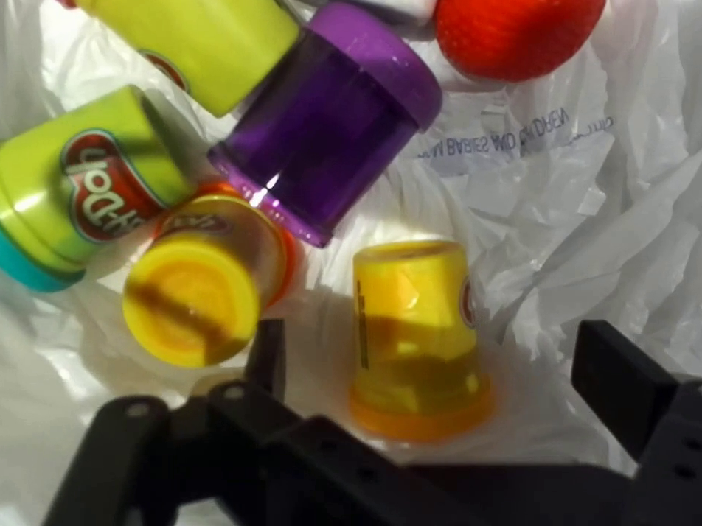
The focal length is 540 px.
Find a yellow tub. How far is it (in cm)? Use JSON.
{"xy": [414, 327], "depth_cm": 17.1}
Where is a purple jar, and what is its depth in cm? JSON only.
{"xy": [328, 128], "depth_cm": 14.0}
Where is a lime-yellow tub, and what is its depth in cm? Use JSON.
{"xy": [216, 47], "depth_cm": 13.6}
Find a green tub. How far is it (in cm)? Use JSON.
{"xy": [32, 194], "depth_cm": 14.5}
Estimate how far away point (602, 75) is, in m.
0.170
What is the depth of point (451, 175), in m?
0.182
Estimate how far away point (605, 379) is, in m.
0.142
